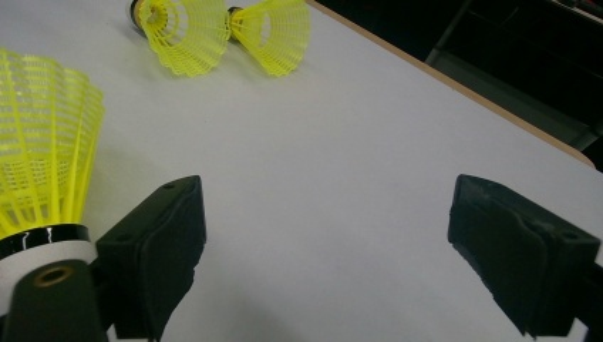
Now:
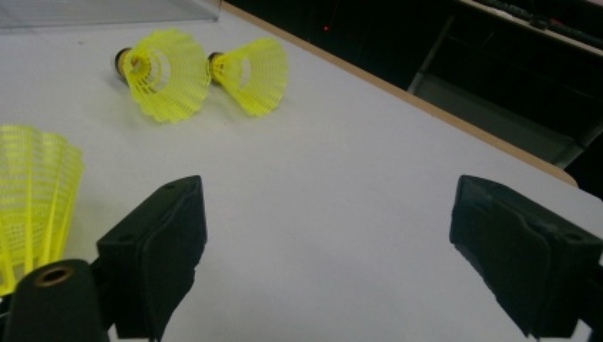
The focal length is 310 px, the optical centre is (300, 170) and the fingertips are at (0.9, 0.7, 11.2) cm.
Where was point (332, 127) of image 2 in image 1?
[351, 93]
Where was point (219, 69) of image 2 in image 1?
[238, 24]
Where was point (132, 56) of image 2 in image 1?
[149, 4]
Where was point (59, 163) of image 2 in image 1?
[81, 101]
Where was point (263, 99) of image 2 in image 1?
[283, 59]
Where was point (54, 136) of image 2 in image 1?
[77, 73]
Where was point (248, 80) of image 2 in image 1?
[268, 38]
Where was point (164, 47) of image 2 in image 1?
out of view
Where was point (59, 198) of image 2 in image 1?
[82, 139]
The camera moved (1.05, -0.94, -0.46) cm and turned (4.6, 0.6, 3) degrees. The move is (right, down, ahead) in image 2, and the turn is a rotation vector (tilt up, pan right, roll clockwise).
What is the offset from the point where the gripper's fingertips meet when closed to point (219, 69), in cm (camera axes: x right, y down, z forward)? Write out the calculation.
In image 1: (238, 24)
Lens distortion: small
Corrected for the turn = (238, 24) rotated by (-4.6, -0.6, -3) degrees = (230, 56)
Shift in y = 56 - 69 = -13 px
Pixels from centre = 56 - 170 = -114 px
Depth = (focal length * move down - pixels from centre * move ahead) / shift = (310 * (-0.94) - (-114) * (-0.46)) / (-13) = (-291.4 - 52.44) / (-13) = -343.84 / (-13) = 26.4 cm
Right of the camera = (x - centre x) * depth / focal length = (219 - 300) * 26.4 / 310 = -6.9 cm
Down from the camera = (y - centre y) * depth / focal length = (69 - 170) * 26.4 / 310 = -8.6 cm
From the fingertips = (right, down, depth) - fingertips = (-6.9, -8.6, 26.4) - (0.9, 0.7, 11.2) = (-7.8, -9.3, 15.2) cm
Would the fingertips close on that exact spot? no
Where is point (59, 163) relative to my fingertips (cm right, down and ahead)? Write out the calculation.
In image 1: (81, 101)
Lens distortion: small
Corrected for the turn = (81, 101) rotated by (-4.6, -0.6, -3) degrees = (76, 138)
Shift in y = 138 - 163 = -25 px
Pixels from centre = 138 - 170 = -32 px
Depth = (focal length * move down - pixels from centre * move ahead) / shift = (310 * (-0.94) - (-32) * (-0.46)) / (-25) = (-291.4 - 14.72) / (-25) = -306.12 / (-25) = 12.2 cm
Right of the camera = (x - centre x) * depth / focal length = (59 - 300) * 12.2 / 310 = -9.5 cm
Down from the camera = (y - centre y) * depth / focal length = (163 - 170) * 12.2 / 310 = -0.3 cm
From the fingertips = (right, down, depth) - fingertips = (-9.5, -0.3, 12.2) - (0.9, 0.7, 11.2) = (-10.4, -1.0, 1.0) cm
Would the fingertips close on that exact spot? no
